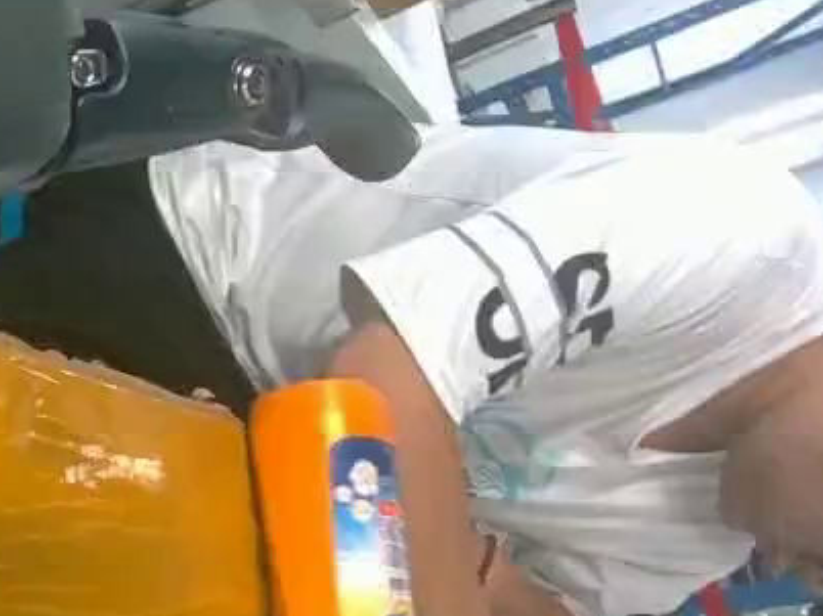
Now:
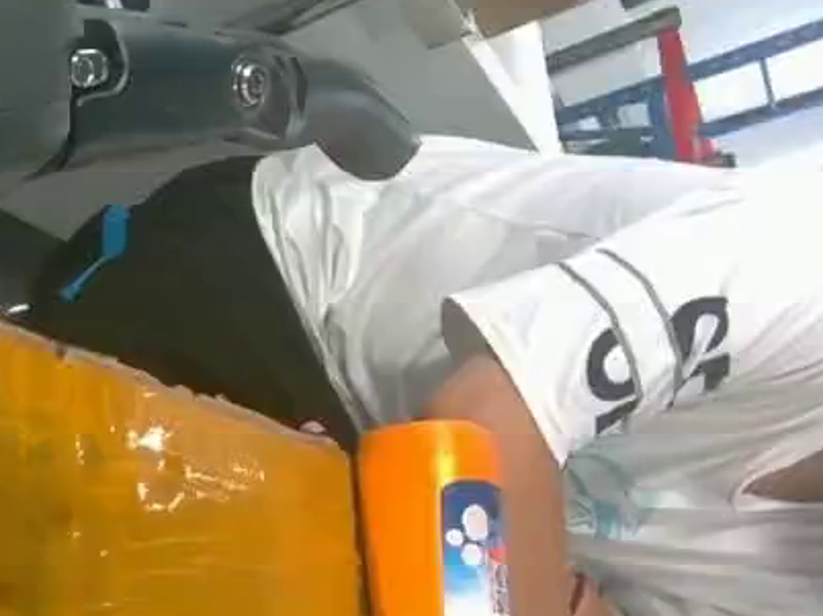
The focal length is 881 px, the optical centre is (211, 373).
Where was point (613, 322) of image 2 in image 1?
[499, 281]
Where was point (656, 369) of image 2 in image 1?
[542, 325]
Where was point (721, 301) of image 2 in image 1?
[601, 256]
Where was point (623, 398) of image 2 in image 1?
[513, 355]
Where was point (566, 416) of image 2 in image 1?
[458, 375]
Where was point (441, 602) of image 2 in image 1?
[333, 558]
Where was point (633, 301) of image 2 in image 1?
[519, 261]
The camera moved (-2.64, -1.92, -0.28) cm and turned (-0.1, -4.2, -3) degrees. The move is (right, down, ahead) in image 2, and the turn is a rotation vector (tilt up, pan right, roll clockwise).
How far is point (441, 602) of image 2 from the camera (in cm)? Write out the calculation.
Match in image 1: (333, 558)
Lens distortion: small
Without the rotation = (333, 558) rotated by (0.1, 4.2, 3) degrees = (390, 567)
Parallax in x = 390 - 441 = -51 px
Pixels from centre = 390 - 211 = 179 px
Depth = (focal length * move right - pixels from centre * move ahead) / parallax = (881 * (-2.64) - 179 * (-0.28)) / (-51) = (-2325.84 - (-50.12)) / (-51) = -2275.72 / (-51) = 44.6 cm
